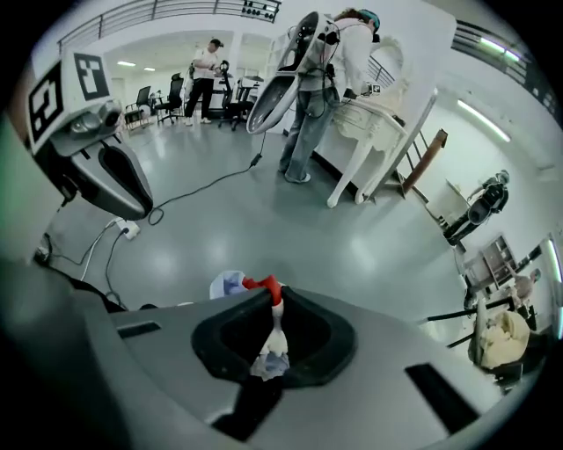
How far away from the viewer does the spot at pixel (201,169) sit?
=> 101.9 cm
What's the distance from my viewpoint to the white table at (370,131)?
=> 60.1 cm
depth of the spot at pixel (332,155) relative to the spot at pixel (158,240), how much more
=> 78.8 cm
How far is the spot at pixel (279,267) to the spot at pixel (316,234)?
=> 32.5 cm
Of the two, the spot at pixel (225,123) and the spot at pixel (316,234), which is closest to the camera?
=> the spot at pixel (316,234)
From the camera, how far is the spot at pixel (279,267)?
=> 61.6 cm
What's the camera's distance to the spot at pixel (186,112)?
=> 171.2 cm
